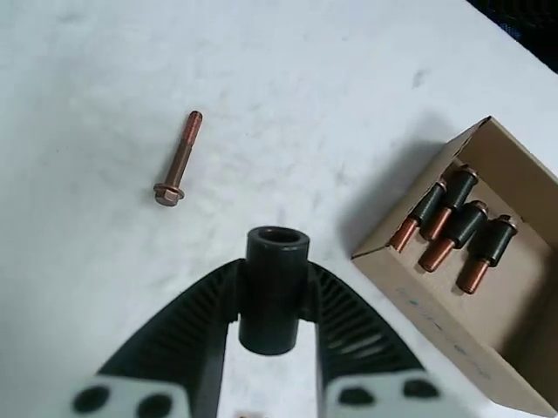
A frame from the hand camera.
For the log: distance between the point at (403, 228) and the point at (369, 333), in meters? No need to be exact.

About 0.20 m apart.

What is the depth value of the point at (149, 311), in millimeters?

The depth is 248 mm.

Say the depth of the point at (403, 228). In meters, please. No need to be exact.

That's 0.28 m.

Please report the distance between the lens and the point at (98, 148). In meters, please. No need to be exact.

It's roughly 0.28 m from the lens.

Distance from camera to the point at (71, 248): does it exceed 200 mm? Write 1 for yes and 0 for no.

1

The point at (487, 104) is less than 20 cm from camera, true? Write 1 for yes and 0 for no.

0

